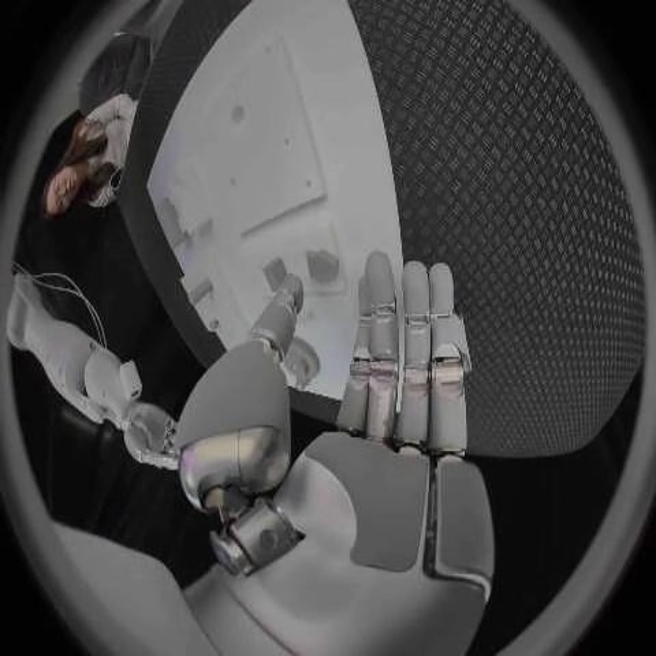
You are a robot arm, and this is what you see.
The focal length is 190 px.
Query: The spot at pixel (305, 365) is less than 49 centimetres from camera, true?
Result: yes
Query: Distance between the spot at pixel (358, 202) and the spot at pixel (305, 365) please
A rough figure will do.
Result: Estimated: 17 centimetres.
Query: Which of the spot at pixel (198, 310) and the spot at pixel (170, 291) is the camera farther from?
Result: The spot at pixel (170, 291) is further.
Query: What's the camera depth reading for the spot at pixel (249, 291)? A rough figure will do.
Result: Estimated at 22 centimetres.
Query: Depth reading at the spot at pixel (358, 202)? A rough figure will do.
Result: Maybe 12 centimetres.
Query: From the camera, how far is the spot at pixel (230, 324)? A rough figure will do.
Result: That's 28 centimetres.
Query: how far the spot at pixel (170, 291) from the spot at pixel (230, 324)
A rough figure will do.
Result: 28 centimetres or so.
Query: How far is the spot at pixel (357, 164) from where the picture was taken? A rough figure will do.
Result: 11 centimetres or so.
